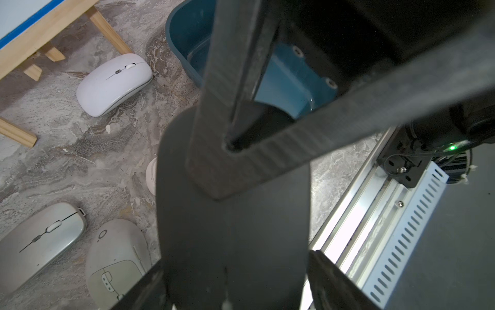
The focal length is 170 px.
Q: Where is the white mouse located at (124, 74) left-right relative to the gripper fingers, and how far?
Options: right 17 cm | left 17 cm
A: left 17 cm
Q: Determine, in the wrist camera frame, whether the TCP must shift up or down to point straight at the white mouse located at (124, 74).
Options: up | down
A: up
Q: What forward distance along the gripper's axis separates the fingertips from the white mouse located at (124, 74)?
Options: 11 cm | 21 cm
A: 21 cm
